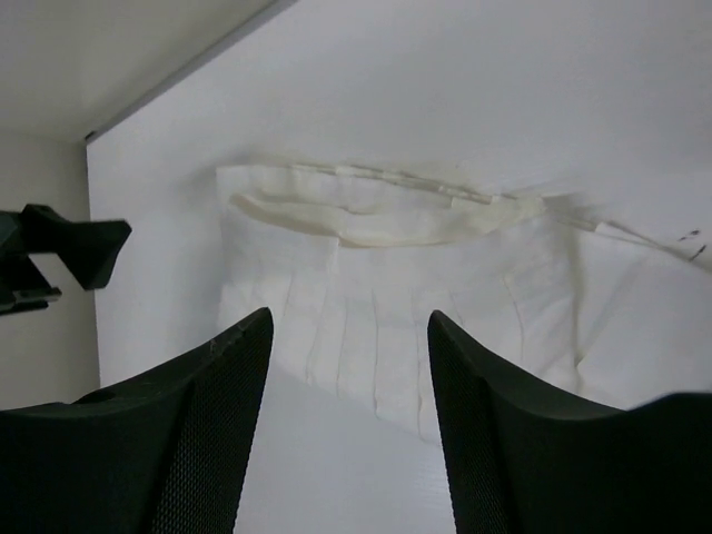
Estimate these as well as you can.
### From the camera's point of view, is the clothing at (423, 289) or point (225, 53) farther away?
point (225, 53)

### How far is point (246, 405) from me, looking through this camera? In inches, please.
4.7

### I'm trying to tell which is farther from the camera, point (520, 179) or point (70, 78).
point (70, 78)

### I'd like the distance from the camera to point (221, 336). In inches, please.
4.6

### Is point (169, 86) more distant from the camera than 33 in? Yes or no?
No

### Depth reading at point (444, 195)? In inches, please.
13.3

